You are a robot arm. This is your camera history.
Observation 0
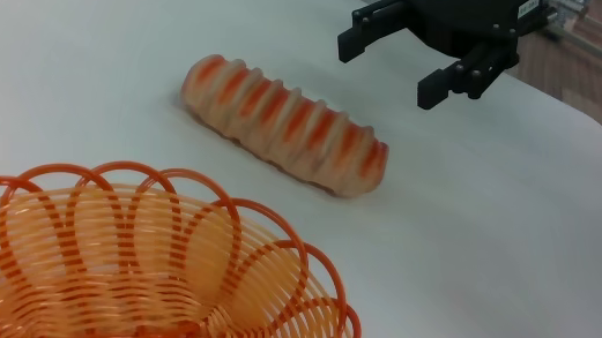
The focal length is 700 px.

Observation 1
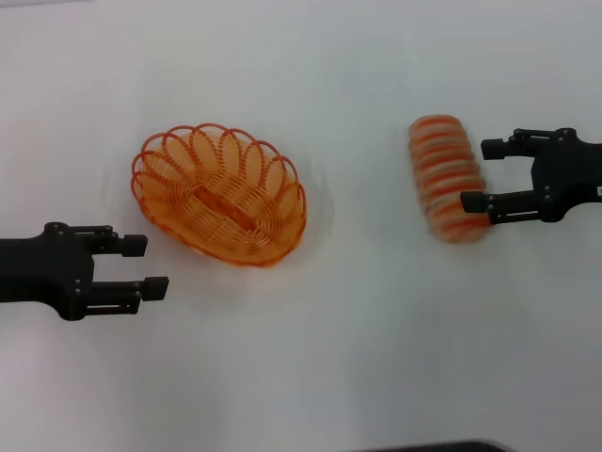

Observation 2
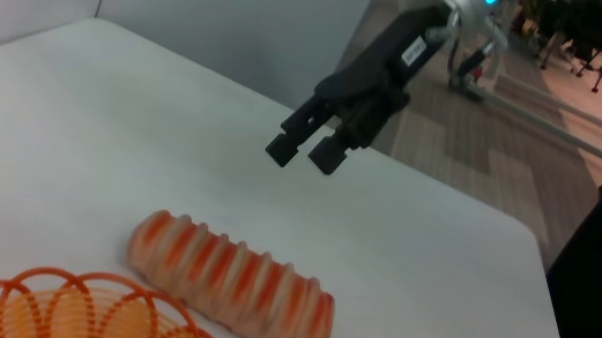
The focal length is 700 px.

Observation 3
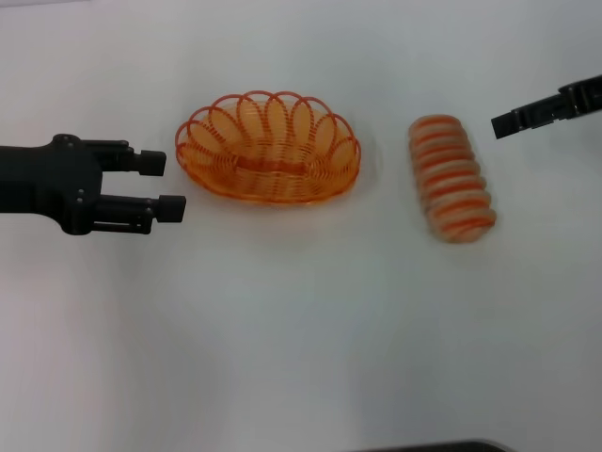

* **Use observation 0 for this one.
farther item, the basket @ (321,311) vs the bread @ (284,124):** bread
